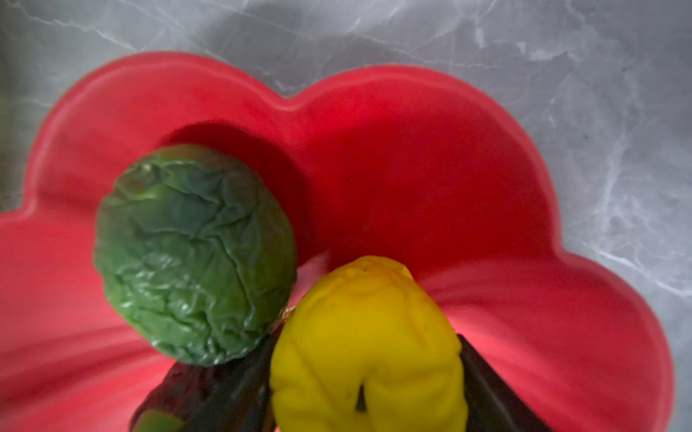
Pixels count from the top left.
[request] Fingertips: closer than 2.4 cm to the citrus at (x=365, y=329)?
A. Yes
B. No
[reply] B
